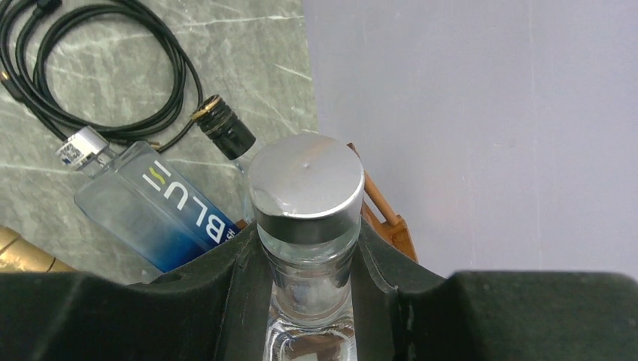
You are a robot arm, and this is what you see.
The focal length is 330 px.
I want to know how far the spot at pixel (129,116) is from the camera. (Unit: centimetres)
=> Roughly 35.1 cm
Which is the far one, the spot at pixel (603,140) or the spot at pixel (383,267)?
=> The spot at pixel (603,140)
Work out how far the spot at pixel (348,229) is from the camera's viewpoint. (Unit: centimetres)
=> Roughly 9.9 cm
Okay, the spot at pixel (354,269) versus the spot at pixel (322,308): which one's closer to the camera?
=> The spot at pixel (354,269)
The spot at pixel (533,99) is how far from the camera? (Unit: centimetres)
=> Roughly 29.0 cm
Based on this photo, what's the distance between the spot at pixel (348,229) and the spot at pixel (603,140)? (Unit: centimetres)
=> Roughly 27.1 cm
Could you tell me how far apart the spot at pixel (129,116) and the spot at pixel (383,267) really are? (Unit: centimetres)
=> Roughly 36.2 cm
